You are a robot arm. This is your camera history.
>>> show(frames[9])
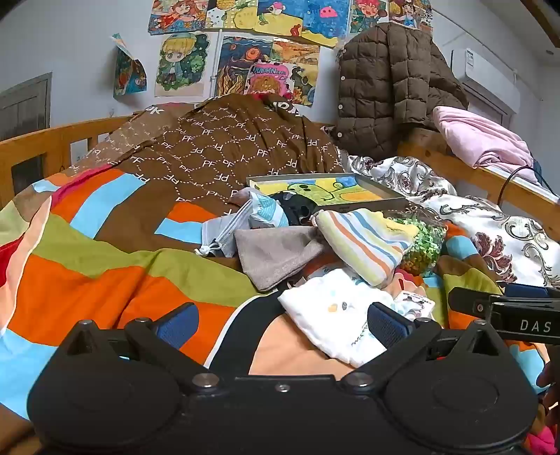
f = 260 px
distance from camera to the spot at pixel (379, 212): 17 inches
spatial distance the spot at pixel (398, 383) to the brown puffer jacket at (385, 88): 43 inches
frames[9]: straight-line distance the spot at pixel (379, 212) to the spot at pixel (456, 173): 17 inches
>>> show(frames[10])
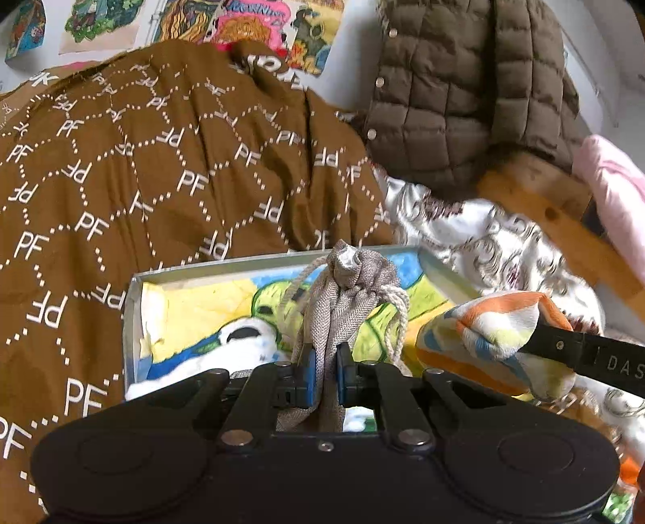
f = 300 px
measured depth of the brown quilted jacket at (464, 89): 19 inches
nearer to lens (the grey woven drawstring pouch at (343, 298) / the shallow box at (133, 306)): the grey woven drawstring pouch
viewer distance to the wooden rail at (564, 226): 15 inches
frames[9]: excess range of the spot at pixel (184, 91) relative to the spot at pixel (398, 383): 41 inches
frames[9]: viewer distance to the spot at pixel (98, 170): 14 inches
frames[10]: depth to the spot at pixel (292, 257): 12 inches
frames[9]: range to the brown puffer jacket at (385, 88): 34 inches
